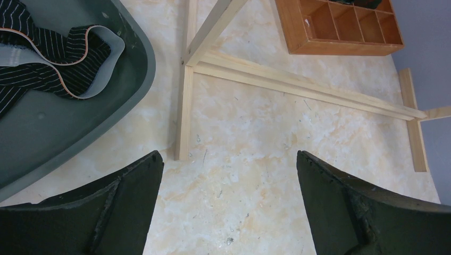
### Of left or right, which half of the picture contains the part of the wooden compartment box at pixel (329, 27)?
right

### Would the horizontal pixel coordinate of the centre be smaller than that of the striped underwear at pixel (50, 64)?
no

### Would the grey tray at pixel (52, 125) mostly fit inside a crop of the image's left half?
yes

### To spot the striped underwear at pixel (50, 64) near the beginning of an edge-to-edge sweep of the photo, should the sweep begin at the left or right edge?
left

